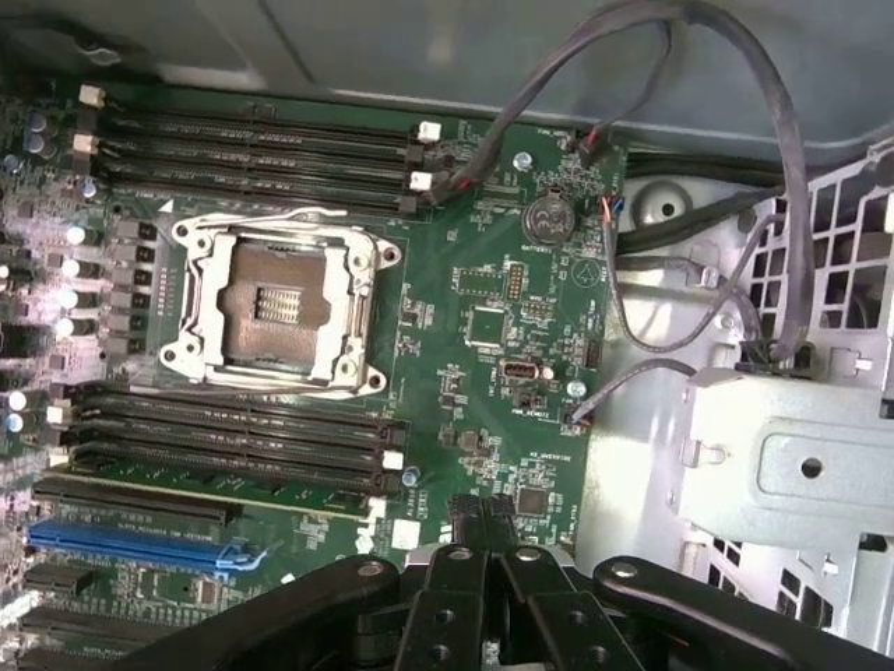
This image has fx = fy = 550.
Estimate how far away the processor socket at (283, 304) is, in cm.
24.7
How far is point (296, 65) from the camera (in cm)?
21.4
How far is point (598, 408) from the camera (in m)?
0.255
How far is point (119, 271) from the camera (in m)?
0.241
